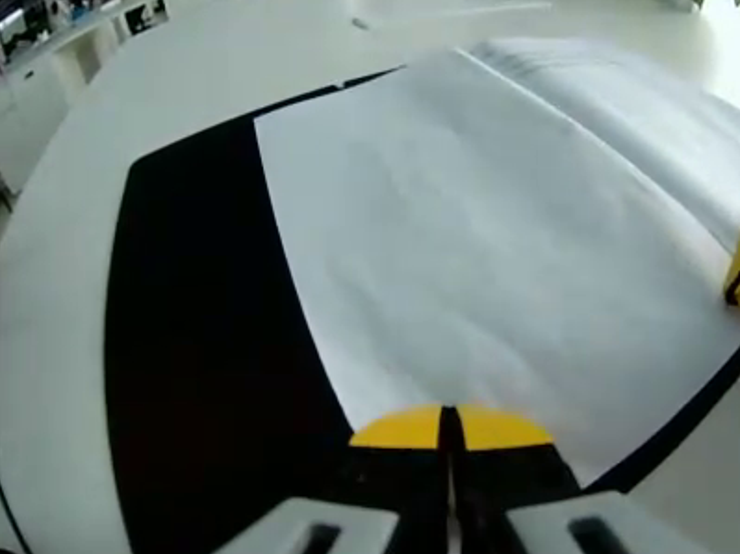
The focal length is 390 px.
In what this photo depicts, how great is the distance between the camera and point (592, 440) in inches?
4.23

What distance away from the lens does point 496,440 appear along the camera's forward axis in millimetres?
83

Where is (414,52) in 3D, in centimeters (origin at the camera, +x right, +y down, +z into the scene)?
(3.5, -20.7, 32.0)

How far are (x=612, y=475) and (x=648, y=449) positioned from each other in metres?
0.016

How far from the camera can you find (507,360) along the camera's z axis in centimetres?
13.2

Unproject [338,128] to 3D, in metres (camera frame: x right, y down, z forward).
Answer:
(-0.023, -0.096, 0.243)

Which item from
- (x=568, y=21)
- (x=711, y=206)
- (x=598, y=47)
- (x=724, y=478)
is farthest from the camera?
(x=568, y=21)

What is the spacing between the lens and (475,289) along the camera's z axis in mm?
152

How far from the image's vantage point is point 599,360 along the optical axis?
122 mm

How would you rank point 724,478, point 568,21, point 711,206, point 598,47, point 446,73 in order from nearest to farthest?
point 724,478 < point 711,206 < point 446,73 < point 598,47 < point 568,21

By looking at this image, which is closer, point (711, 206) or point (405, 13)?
point (711, 206)

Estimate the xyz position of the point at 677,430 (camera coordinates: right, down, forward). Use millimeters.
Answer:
(105, 61, 100)

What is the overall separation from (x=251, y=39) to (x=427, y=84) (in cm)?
31.4

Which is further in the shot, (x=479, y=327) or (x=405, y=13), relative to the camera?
(x=405, y=13)

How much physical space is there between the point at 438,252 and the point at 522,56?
0.688 ft

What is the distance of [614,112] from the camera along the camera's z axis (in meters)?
0.202

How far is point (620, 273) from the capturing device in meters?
0.140

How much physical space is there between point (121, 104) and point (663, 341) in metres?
0.543

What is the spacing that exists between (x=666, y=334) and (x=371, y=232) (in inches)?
5.39

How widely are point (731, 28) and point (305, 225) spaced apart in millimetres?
923

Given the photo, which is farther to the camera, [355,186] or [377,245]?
[355,186]

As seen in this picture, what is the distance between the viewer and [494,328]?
141 millimetres

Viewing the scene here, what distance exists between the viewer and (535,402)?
0.395 ft
